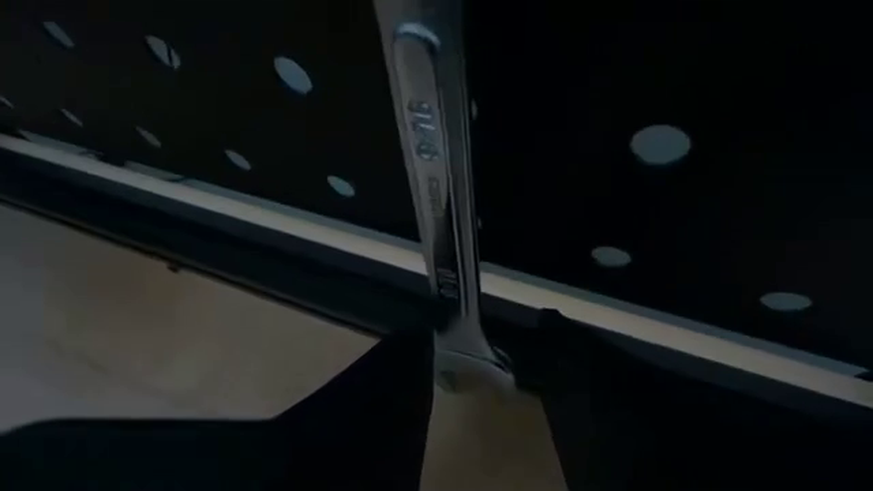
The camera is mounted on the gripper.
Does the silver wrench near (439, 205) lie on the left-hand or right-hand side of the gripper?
Left.

